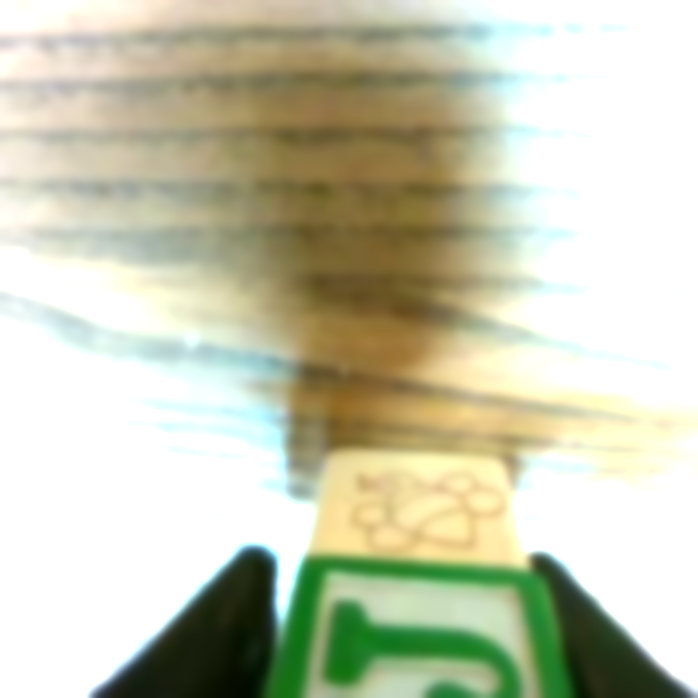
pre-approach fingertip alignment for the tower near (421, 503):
Right: 1 millimetre / up: 13 millimetres.
